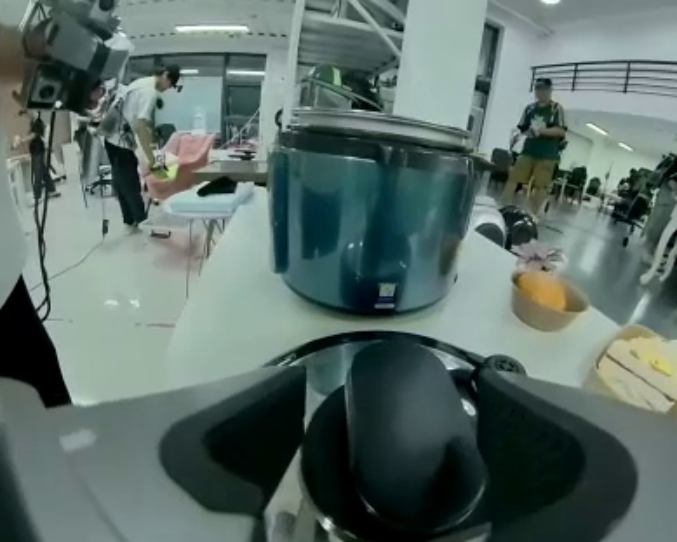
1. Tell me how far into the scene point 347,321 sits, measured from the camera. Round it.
Approximately 0.31 metres.
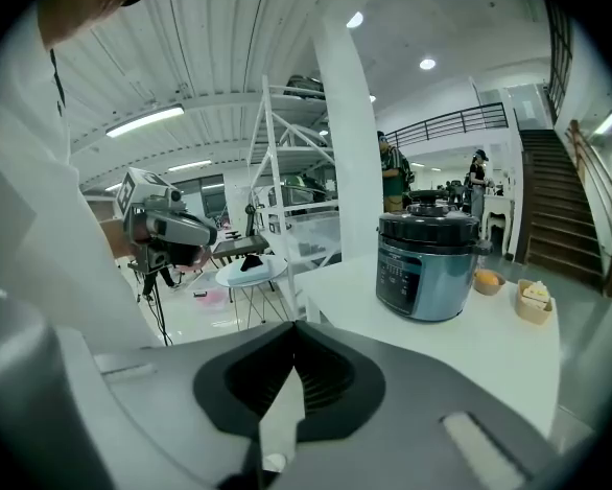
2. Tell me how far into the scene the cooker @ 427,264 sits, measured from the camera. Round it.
Approximately 0.26 metres.
